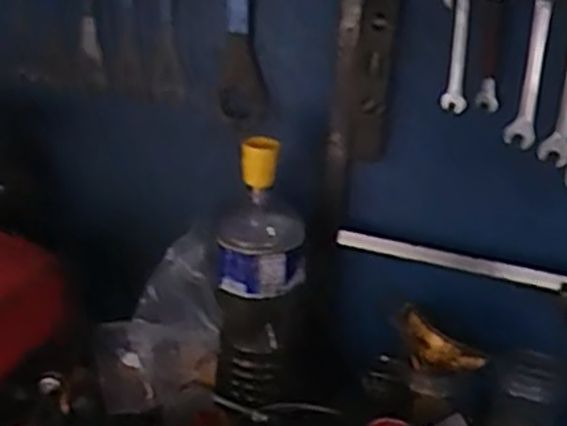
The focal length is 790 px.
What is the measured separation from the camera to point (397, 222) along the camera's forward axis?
91.8 cm

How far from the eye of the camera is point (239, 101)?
36.79 inches

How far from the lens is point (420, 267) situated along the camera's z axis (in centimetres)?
90.9

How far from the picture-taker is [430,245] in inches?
36.10

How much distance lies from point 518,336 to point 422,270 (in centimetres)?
13.3

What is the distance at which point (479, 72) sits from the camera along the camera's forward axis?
83.0cm

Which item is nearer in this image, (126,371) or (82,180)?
(126,371)

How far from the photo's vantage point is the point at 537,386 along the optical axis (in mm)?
890

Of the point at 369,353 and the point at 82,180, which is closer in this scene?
the point at 369,353

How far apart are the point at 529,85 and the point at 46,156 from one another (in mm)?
622

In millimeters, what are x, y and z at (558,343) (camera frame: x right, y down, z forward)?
(309, 146, 885)

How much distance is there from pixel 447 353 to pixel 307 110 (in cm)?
31.9

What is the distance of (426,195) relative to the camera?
90.0 cm

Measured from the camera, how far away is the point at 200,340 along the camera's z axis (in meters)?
0.906

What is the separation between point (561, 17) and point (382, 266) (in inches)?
13.23

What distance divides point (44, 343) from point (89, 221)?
0.717ft

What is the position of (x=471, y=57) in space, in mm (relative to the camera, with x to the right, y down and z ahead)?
(199, -165, 831)

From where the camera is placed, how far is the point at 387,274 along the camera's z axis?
92.3cm

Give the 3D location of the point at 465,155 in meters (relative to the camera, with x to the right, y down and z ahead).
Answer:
(0.202, -0.064, 0.868)

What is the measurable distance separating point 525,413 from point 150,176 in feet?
1.838

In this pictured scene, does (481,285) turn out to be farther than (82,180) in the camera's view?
No
